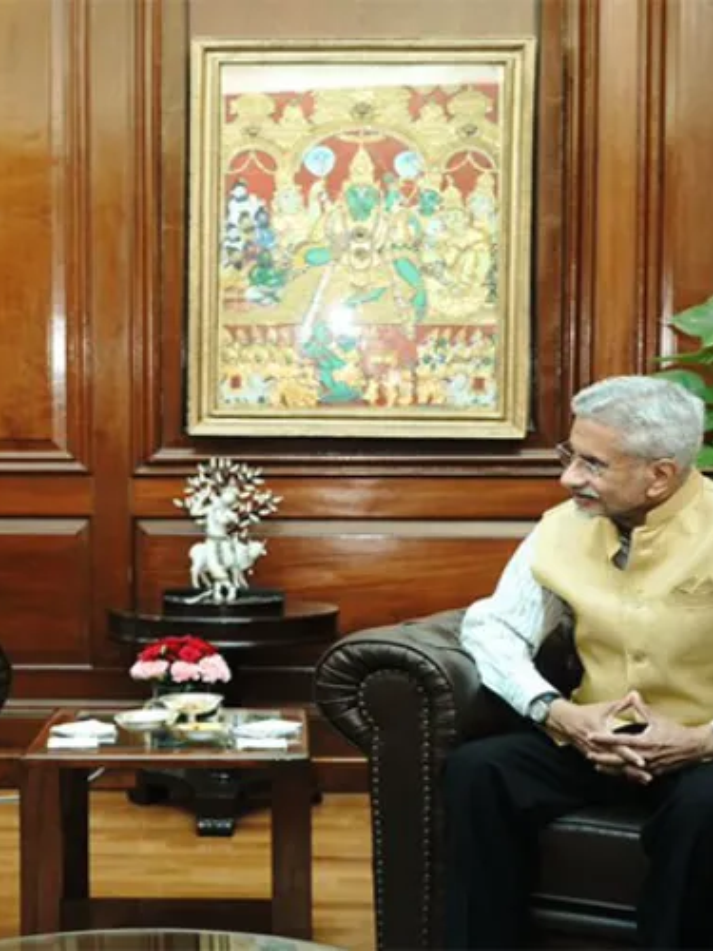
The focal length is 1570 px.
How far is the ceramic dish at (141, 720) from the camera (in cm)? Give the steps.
Edge pixels: (113, 719), (176, 716)
Actual size ≈ 13.0 cm
Apparent size = √((176 − 113)² + (719 − 716)²) = 63 px
Depth = focal length × actual size / apparent size = 1570 × 13.0 / 63 = 324.0 cm
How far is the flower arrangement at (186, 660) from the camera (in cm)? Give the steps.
Edge pixels: (129, 668), (231, 672)
Actual size ≈ 22.6 cm
Apparent size = √((231 − 129)² + (672 − 668)²) = 102 px
Depth = focal length × actual size / apparent size = 1570 × 22.6 / 102 = 347.9 cm
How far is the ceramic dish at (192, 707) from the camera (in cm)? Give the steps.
Edge pixels: (154, 702), (223, 702)
Actual size ≈ 14.3 cm
Apparent size = 223 − 154 = 69 px
Depth = focal length × actual size / apparent size = 1570 × 14.3 / 69 = 325.4 cm
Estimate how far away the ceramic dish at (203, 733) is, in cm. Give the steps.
Edge pixels: (170, 733), (229, 733)
Actual size ≈ 11.8 cm
Apparent size = 229 − 170 = 59 px
Depth = focal length × actual size / apparent size = 1570 × 11.8 / 59 = 314.0 cm
